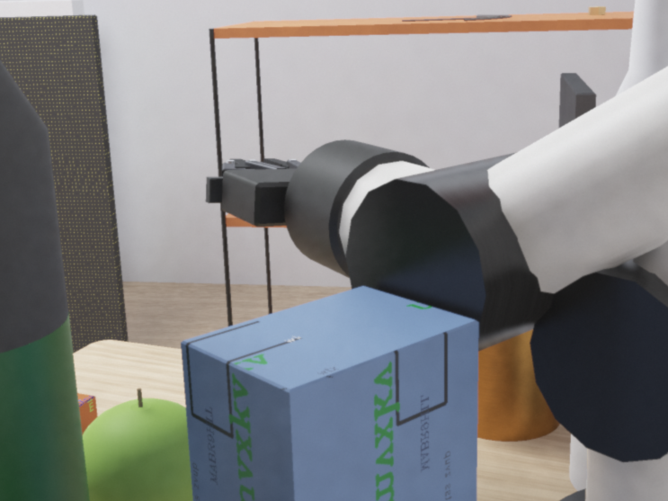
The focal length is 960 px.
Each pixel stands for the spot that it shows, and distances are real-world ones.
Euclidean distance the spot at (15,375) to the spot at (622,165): 24.3cm
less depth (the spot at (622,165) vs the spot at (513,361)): the spot at (622,165)
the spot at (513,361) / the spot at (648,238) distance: 24.1cm
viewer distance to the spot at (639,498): 41.0cm
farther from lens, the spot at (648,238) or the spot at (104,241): the spot at (104,241)
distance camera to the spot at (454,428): 37.2cm
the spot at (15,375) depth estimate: 36.8cm
